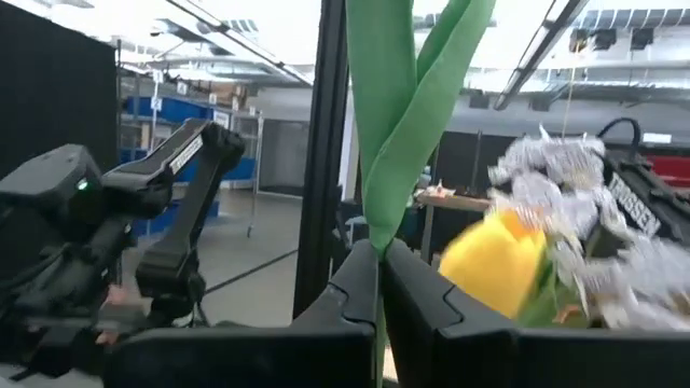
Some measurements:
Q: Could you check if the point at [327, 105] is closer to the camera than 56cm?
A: yes
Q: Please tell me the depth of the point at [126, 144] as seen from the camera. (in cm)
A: Somewhere near 283.8cm.
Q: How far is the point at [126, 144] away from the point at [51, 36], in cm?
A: 111.2cm
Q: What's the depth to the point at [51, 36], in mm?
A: The point at [51, 36] sits about 1842mm away.
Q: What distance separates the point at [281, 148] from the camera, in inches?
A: About 187.7in.
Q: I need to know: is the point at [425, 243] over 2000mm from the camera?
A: yes
